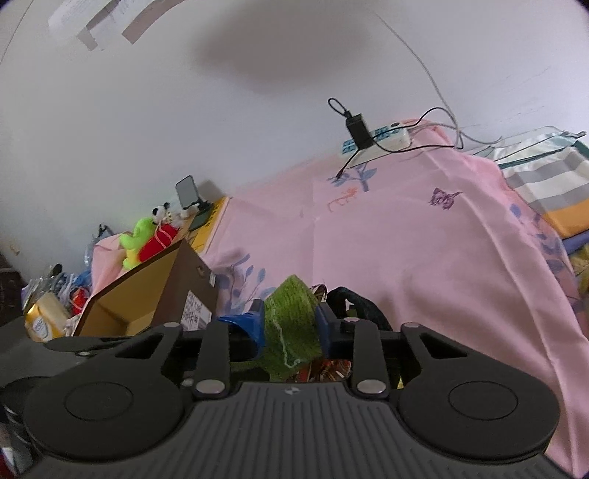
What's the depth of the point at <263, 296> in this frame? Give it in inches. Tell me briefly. The point at <263, 296> appears at a camera distance of 16.2 in.
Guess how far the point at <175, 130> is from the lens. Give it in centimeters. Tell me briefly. Along the camera's viewing axis, the point at <175, 130> is 68.4 cm out.
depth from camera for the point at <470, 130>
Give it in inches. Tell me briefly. The point at <470, 130> has a depth from the camera of 23.2 in.
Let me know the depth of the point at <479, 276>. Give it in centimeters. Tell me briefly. The depth of the point at <479, 276> is 25.1 cm.
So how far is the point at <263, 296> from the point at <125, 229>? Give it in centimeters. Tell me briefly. Measured in 3D, the distance from the point at <263, 296> to the point at <125, 229> is 80.3 cm.
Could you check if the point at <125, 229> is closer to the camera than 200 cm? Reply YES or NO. YES.
